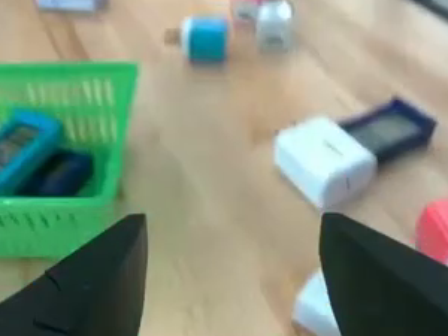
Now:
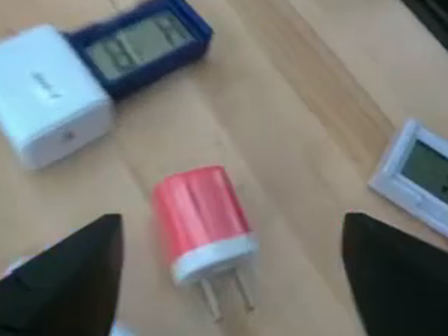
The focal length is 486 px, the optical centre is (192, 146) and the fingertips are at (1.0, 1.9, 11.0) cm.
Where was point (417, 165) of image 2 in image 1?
out of view
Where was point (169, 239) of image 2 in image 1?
[440, 246]
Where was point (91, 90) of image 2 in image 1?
[363, 150]
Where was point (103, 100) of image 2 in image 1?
[371, 158]
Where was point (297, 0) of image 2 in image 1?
out of view
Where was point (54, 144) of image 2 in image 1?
[340, 188]
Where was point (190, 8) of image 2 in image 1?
[414, 108]
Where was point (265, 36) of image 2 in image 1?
out of view
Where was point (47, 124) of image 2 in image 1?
[338, 171]
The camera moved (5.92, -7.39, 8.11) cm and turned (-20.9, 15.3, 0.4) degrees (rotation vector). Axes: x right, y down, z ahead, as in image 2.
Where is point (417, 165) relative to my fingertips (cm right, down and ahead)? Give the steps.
Same point in image 1: out of view, so can't triangulate
Depth by eye ≈ 20.3 cm
Right of the camera = (x − centre x) × depth ÷ focal length = (417 − 192) × 20.3 ÷ 486 = 9.4 cm
Down from the camera = (y − centre y) × depth ÷ focal length = (165 − 146) × 20.3 ÷ 486 = 0.8 cm
From the fingertips = (right, down, depth) − fingertips = (9.4, 0.8, 20.3) − (1.0, 1.9, 11.0) = (8.4, -1.1, 9.3) cm
Is that point where the fingertips would close? no
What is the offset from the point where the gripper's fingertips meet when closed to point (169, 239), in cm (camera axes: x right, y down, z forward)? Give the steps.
Same point in image 1: (440, 246)
Lens distortion: small
With the camera's turn undone = (440, 246) rotated by (20.9, -15.3, -0.4) degrees = (291, 64)
Parallax in y = 64 − 239 = -175 px
Pixels from centre = 64 − 146 = -82 px
Depth = (focal length × move down − pixels from centre × move ahead) ÷ parallax = (486 × (-7.39) − (-82) × 8.11) ÷ (-175) = (-3591.54 − (-665.02)) ÷ (-175) = -2926.52 ÷ (-175) = 16.7 cm
Right of the camera = (x − centre x) × depth ÷ focal length = (169 − 192) × 16.7 ÷ 486 = -0.8 cm
Down from the camera = (y − centre y) × depth ÷ focal length = (239 − 146) × 16.7 ÷ 486 = 3.2 cm
From the fingertips = (right, down, depth) − fingertips = (-0.8, 3.2, 16.7) − (1.0, 1.9, 11.0) = (-1.8, 1.3, 5.7) cm
Is that point where the fingertips would close? no
